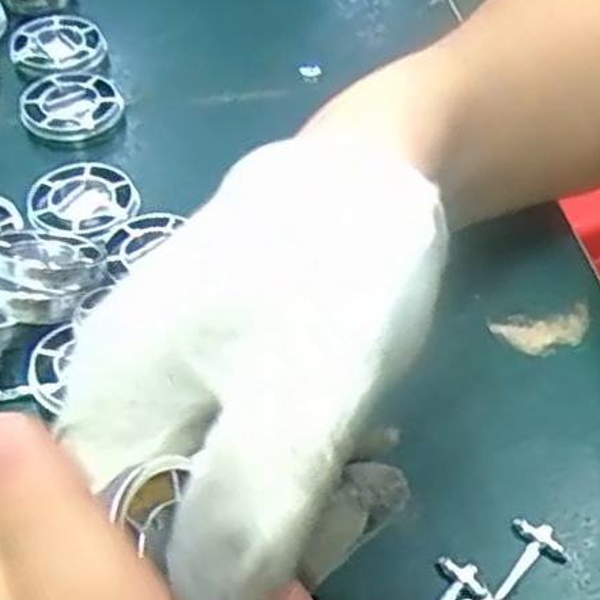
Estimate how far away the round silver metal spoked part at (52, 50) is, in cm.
39.9
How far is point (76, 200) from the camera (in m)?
0.34
